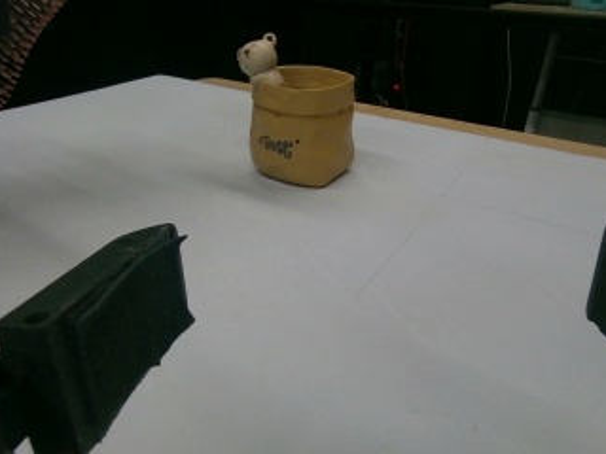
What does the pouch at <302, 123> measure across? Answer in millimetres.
It measures about 77 millimetres.

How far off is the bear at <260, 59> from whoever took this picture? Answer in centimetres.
It's about 29 centimetres away.

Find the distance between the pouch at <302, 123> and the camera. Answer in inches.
I'd say 12 inches.

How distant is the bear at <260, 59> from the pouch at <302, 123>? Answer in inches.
Around 2 inches, point to point.

